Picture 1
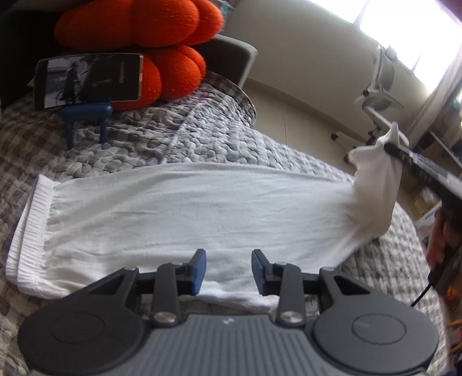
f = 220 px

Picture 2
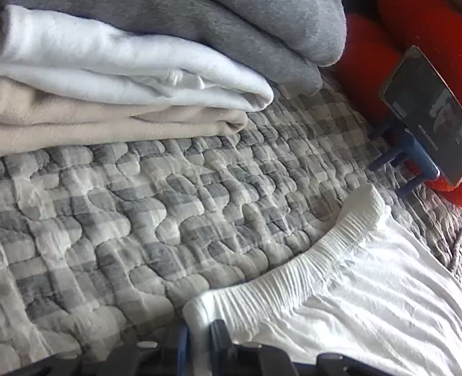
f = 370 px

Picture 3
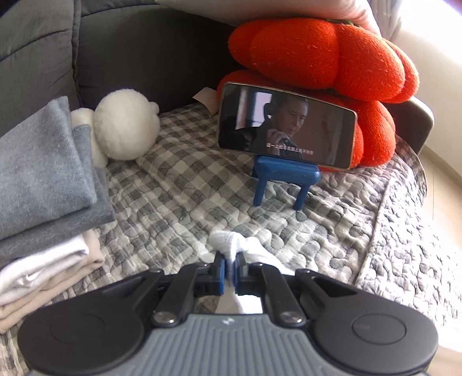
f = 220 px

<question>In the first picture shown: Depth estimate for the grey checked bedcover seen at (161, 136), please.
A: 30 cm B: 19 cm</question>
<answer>A</answer>
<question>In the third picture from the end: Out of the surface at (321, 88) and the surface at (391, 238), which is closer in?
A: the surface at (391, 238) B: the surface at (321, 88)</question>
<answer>A</answer>
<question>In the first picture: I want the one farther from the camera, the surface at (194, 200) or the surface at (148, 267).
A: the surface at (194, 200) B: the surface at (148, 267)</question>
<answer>A</answer>
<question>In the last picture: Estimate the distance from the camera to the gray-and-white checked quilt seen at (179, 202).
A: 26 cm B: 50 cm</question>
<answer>A</answer>
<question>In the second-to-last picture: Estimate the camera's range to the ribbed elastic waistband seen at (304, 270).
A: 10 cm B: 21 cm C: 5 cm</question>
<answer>B</answer>
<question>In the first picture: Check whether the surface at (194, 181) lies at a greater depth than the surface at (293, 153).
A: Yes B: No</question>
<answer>B</answer>
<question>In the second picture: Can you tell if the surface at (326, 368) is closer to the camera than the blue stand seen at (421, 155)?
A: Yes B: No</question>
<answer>A</answer>
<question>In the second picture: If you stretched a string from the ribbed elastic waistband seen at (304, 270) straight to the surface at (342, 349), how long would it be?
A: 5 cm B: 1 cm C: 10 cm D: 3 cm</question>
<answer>A</answer>
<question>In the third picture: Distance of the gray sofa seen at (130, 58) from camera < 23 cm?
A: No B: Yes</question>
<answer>A</answer>
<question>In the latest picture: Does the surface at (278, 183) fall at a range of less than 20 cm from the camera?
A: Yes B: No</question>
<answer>B</answer>
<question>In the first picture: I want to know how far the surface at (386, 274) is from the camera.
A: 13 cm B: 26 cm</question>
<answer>B</answer>
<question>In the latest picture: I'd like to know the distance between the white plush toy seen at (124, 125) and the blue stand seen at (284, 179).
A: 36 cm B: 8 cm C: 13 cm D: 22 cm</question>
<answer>D</answer>
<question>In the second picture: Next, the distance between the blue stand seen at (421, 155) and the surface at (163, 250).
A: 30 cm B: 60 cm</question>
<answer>A</answer>
